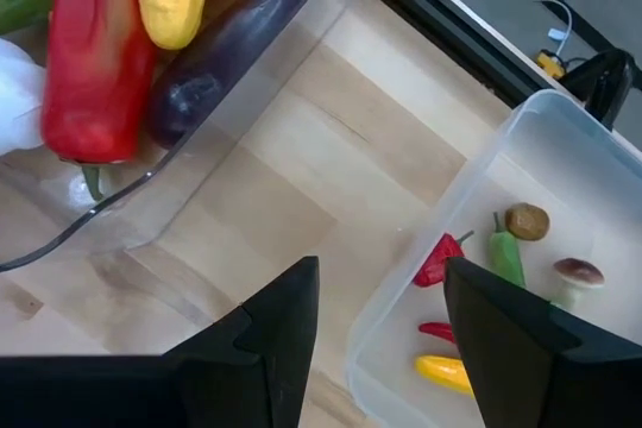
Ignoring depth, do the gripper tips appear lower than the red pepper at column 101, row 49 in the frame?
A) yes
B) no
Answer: A)
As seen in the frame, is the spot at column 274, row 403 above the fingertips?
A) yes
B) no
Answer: B)
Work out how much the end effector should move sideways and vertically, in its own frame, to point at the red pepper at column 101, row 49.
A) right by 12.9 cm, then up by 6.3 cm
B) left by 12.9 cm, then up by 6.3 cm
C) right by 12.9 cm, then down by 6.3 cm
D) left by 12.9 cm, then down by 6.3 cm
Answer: B)
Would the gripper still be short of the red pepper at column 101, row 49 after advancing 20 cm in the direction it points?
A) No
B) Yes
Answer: A)
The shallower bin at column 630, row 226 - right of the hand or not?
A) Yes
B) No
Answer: A)
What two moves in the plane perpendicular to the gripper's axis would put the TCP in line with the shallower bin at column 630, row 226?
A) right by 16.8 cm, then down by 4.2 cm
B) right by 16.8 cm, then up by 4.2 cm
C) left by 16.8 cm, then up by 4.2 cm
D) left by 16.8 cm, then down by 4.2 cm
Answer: A)
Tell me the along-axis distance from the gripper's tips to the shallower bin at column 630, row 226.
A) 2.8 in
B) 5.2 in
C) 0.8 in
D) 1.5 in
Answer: B)
